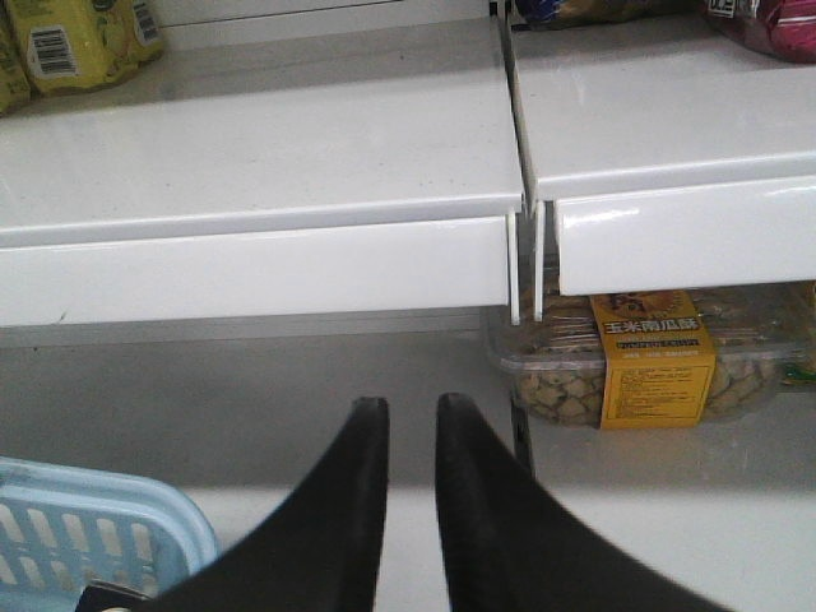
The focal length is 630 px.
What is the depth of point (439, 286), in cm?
20.4
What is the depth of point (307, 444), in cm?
53.6
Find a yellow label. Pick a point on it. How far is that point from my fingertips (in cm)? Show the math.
Where the fingertips would meet: at (408, 444), depth: about 12.0 cm
Yellow label: at (644, 364), depth: about 43.9 cm
Ahead = object depth - fingertip depth = 43.9 - 12.0 = 31.9 cm
Right of the fingertips: about 16.4 cm
Down from the fingertips: about 2.4 cm
Total distance = sqrt(ahead^2 + right^2 + down^2) = sqrt(31.9^2 + 16.4^2 + 2.4^2) = 35.9 cm
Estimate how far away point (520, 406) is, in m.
0.519
